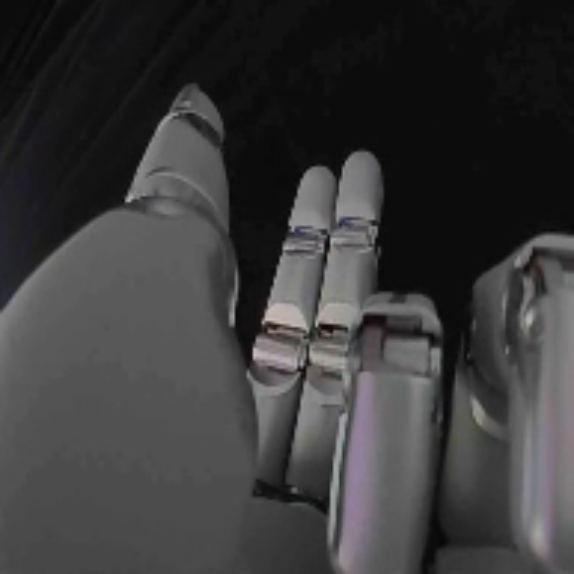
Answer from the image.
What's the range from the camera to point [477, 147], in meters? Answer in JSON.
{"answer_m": 0.470}
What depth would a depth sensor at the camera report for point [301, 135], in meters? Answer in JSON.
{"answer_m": 0.594}
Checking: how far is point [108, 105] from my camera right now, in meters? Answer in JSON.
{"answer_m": 0.847}
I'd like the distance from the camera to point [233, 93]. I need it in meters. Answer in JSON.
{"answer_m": 0.663}
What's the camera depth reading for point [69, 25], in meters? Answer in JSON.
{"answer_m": 0.981}
